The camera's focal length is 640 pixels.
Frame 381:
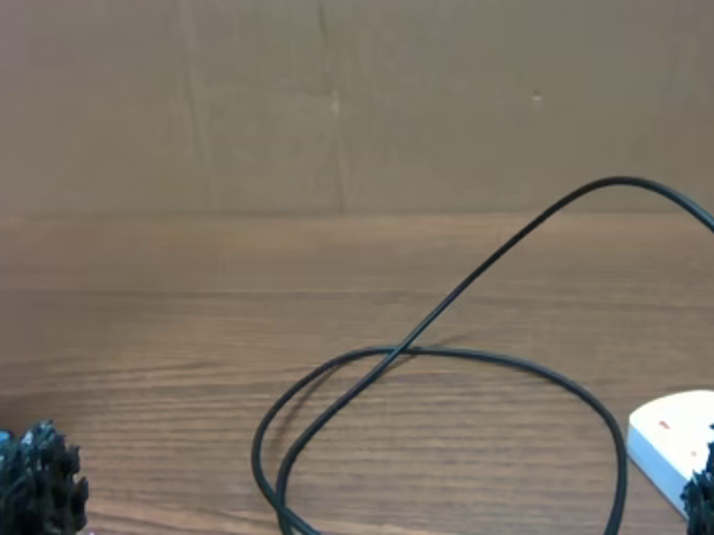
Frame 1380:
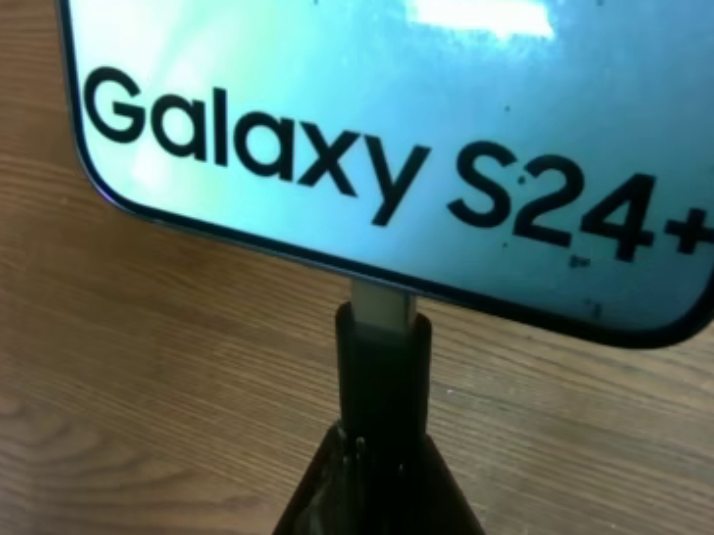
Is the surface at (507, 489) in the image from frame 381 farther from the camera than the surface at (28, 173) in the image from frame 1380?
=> no
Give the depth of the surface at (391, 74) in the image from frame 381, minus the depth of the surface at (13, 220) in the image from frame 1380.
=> 0.111 meters
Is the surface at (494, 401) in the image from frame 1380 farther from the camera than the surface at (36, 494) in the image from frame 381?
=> yes
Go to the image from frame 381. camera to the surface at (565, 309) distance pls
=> around 0.454 meters
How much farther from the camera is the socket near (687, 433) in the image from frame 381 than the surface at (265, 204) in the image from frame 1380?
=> 0.231 meters
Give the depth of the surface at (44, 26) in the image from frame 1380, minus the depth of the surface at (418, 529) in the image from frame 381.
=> 0.189 meters
